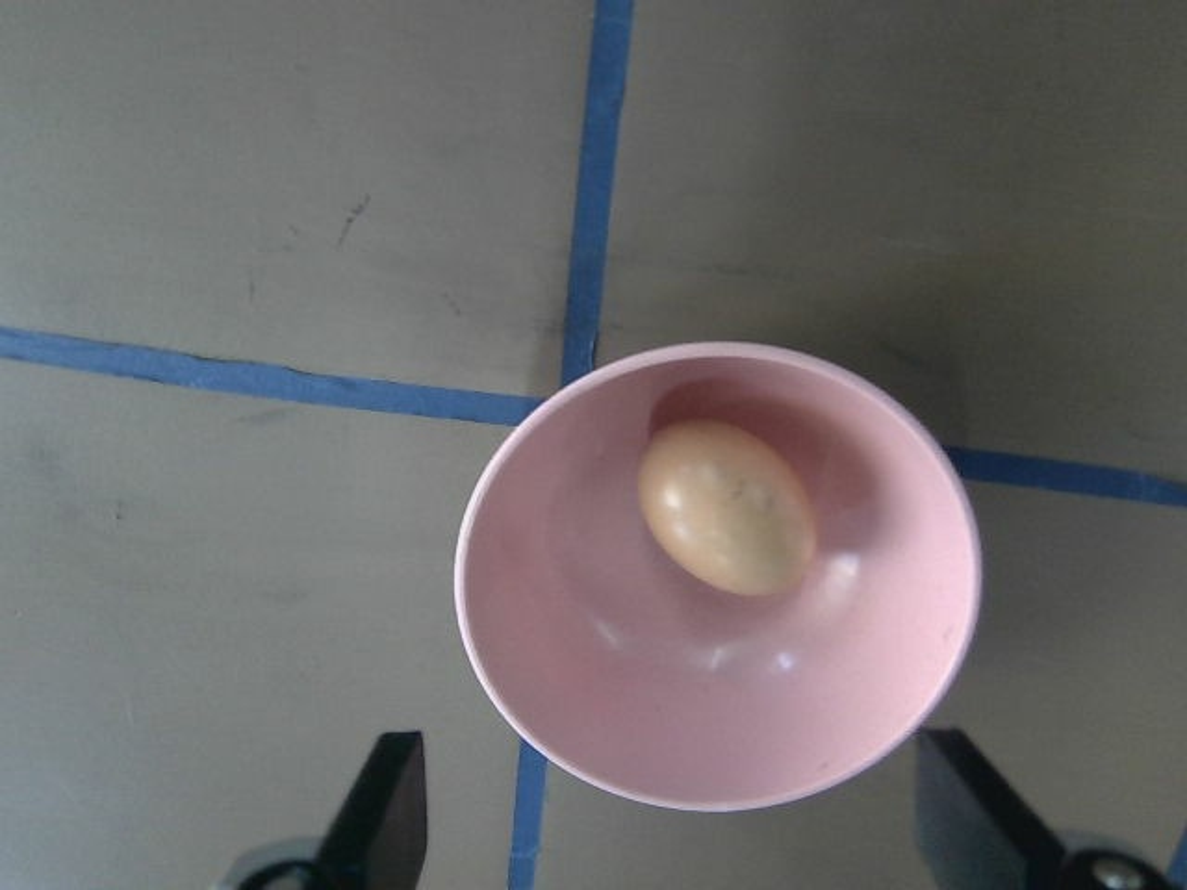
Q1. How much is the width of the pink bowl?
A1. ~5.2 inches

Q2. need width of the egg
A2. ~2.2 inches

